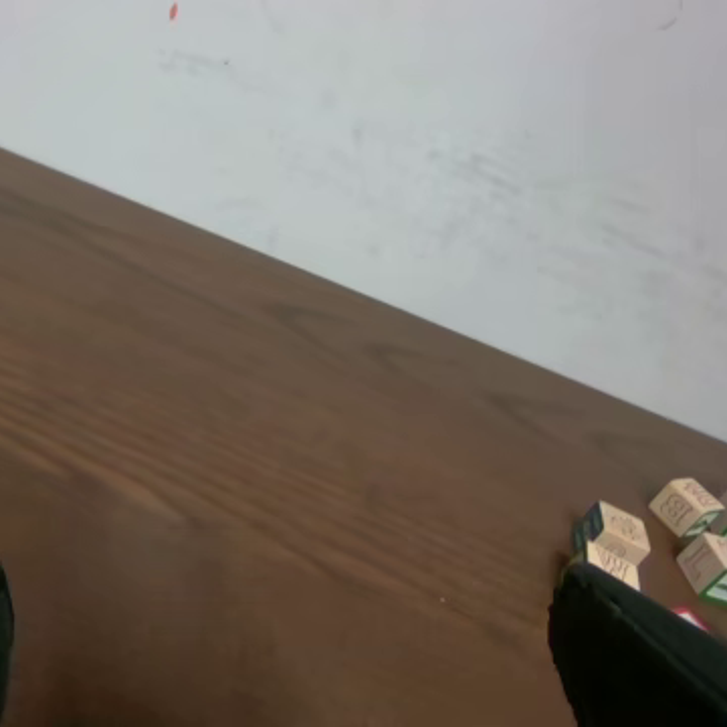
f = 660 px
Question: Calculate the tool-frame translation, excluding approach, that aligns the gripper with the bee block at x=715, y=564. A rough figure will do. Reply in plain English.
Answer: The alignment correction needed for the bee block at x=715, y=564 in gripper coordinates is 0.27m to the right and 0.22m down.

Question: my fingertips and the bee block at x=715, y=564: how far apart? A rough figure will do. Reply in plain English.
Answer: The separation between the fingertips and the bee block at x=715, y=564 measures 0.43m.

